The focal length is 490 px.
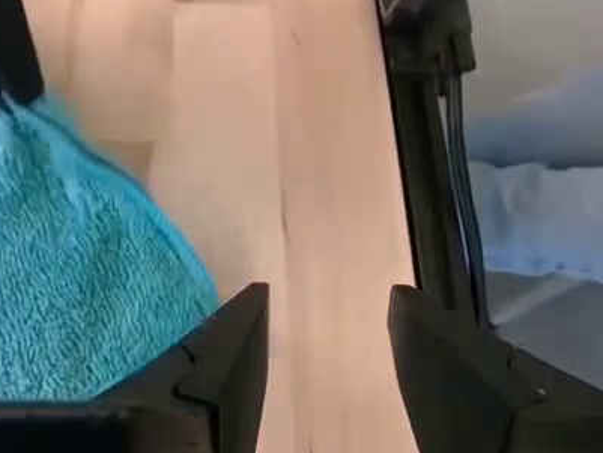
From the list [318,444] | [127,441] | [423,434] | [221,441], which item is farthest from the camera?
[318,444]

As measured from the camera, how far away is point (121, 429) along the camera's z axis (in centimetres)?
3.4

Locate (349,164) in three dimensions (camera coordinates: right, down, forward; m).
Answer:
(0.019, -0.025, 0.195)

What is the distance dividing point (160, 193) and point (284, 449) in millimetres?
101

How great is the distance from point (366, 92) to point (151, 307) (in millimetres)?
122

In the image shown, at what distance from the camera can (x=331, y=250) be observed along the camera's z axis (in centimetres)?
18.4

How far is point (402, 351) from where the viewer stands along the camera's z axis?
0.319 ft

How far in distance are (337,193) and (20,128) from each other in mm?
123

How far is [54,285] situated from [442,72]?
171 mm

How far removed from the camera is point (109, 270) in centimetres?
17.0

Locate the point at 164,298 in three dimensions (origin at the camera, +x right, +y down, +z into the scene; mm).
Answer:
(-48, 25, 170)

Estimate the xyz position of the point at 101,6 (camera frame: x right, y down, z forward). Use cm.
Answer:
(-8.4, -9.2, 20.1)

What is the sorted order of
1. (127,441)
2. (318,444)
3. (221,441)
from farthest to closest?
(318,444) → (221,441) → (127,441)

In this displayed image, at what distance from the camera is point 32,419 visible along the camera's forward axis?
3.4 centimetres

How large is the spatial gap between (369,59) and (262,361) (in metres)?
0.157

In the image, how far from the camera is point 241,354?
0.071 meters

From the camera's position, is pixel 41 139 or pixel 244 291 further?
pixel 41 139

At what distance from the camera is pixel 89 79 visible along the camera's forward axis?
7.52 inches

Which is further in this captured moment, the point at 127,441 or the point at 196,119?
the point at 196,119

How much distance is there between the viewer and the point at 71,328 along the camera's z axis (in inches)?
6.44

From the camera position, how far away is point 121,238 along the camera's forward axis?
0.174m

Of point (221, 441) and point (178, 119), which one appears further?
point (178, 119)
